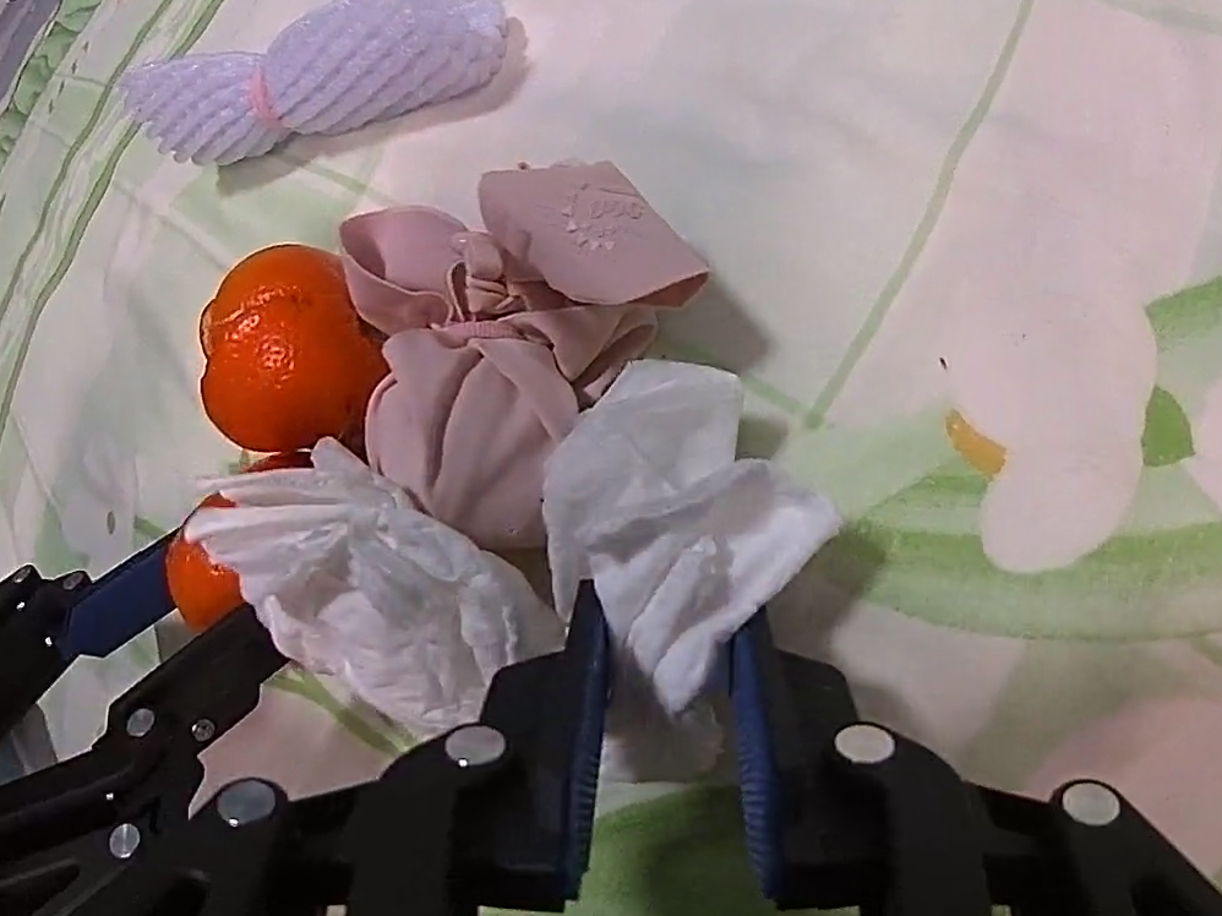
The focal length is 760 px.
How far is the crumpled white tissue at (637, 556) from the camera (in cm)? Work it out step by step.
Real size: about 3.8 cm
Edges: (542, 505), (749, 616)
Apparent size = sqrt((749 - 542)^2 + (616 - 505)^2) = 235 px
Distance from the camera = focal length * real size / apparent size = 760 * 3.8 / 235 = 12.3 cm
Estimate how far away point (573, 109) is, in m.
0.18
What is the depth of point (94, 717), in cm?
20.4
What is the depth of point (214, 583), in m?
0.15
